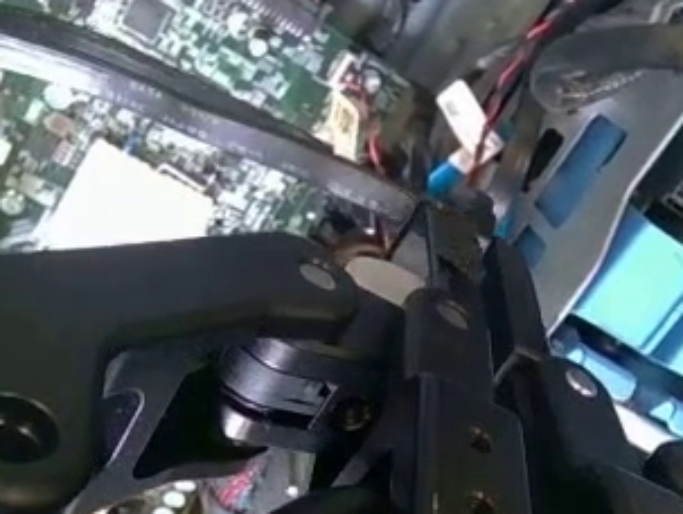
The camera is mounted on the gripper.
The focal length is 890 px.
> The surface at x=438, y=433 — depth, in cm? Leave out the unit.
9
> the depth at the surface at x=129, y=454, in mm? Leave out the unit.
96
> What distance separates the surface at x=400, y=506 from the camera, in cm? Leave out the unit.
8
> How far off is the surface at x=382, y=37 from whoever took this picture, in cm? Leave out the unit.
31
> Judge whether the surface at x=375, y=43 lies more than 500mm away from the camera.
no
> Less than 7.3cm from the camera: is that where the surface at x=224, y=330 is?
no
